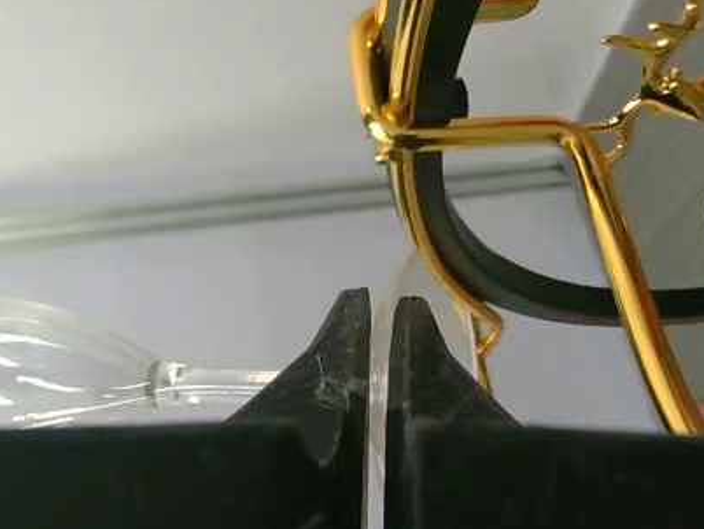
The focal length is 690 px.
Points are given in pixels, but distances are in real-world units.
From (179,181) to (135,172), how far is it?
0.046 metres

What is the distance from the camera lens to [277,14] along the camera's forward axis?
53.8cm

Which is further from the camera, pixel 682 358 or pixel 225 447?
pixel 682 358

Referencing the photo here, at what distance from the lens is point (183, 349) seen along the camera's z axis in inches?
27.39

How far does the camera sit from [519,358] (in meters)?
0.690

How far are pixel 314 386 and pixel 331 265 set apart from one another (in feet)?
2.102

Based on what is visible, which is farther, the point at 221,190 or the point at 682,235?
the point at 221,190

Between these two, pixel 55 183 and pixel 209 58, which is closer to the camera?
pixel 209 58

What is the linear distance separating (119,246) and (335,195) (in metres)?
0.235

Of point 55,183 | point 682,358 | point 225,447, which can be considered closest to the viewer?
point 225,447

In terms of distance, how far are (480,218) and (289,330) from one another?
0.242m

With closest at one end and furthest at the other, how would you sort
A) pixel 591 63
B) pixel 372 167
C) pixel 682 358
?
pixel 682 358 < pixel 591 63 < pixel 372 167

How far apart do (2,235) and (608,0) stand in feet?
2.132

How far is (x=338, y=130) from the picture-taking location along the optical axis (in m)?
0.688

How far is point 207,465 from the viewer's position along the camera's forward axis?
0.034 meters

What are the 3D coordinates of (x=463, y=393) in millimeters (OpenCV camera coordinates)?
(14, 16, 89)

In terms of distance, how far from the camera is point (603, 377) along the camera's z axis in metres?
0.681

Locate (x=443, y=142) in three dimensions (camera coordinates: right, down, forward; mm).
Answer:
(15, -20, 114)

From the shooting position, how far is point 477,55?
2.017ft

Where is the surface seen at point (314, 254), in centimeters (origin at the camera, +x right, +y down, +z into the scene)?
(-3.9, -1.1, 73.7)

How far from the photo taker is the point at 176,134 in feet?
2.151

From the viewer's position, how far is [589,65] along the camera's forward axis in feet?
2.134

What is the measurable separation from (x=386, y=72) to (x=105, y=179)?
649 millimetres
